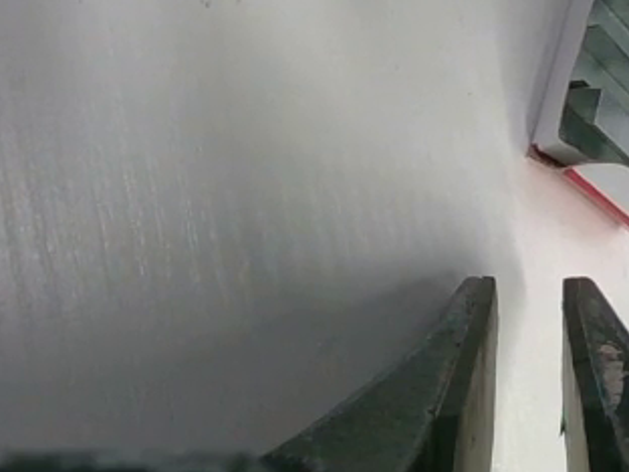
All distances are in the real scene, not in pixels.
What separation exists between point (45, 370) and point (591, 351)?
61mm

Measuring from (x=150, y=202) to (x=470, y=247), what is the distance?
59 mm

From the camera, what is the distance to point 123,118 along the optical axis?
0.110 m

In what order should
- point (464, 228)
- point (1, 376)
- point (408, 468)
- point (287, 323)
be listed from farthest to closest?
1. point (464, 228)
2. point (287, 323)
3. point (1, 376)
4. point (408, 468)

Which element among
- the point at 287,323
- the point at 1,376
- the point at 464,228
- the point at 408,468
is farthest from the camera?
the point at 464,228

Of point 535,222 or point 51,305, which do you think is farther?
point 535,222

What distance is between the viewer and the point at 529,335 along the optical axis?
0.162 meters

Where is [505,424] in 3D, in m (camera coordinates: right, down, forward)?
(0.035, 0.035, 0.159)

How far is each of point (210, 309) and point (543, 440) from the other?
0.263ft

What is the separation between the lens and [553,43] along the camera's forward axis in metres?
0.163

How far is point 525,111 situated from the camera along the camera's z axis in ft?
0.518

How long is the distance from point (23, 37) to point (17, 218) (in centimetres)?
1.9

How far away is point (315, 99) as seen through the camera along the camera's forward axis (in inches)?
5.02

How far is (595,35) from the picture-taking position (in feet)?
0.531

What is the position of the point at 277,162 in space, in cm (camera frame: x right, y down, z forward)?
(-0.4, -1.0, 12.4)

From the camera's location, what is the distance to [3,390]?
0.341ft

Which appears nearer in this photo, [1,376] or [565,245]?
[1,376]

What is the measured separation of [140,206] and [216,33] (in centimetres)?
2.4

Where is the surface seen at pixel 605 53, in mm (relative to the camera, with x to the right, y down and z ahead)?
(57, -36, 164)

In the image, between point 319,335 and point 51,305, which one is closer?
point 51,305

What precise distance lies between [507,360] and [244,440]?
5.7cm

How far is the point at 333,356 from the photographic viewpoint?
0.132 metres

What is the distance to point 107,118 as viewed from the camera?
10.9cm
